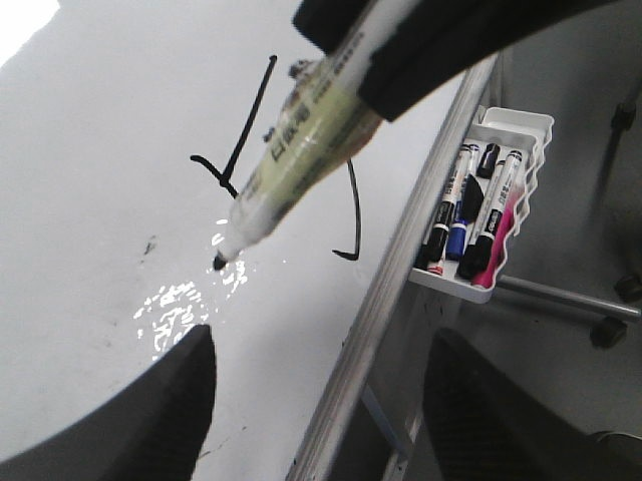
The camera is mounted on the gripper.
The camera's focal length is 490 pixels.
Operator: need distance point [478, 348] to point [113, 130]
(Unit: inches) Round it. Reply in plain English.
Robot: A string stretched from point [478, 348] to point [113, 130] would measure 40 inches.
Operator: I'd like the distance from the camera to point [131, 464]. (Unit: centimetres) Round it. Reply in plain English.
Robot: Point [131, 464] lies at roughly 7 centimetres from the camera.
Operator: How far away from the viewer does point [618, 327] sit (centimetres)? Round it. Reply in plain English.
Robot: Along the camera's viewing axis, point [618, 327] is 103 centimetres out.
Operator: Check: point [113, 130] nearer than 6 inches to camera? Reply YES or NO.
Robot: NO
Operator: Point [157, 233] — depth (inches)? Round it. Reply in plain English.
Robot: Along the camera's viewing axis, point [157, 233] is 10 inches out.
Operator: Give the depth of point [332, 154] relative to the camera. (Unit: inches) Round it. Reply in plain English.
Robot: From the lens, point [332, 154] is about 6 inches away.
